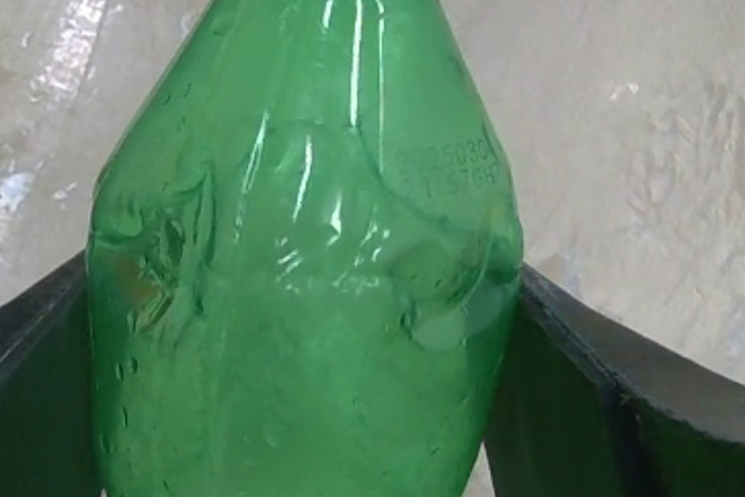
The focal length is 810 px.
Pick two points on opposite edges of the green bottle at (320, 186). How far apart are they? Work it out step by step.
Real size ≈ 5.5 cm
Opposite edges: (97, 186), (512, 186)
Size in the image = 512 − 97 = 415 px
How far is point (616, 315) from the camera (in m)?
0.300
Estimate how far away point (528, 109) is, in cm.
31.0
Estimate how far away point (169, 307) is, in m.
0.097
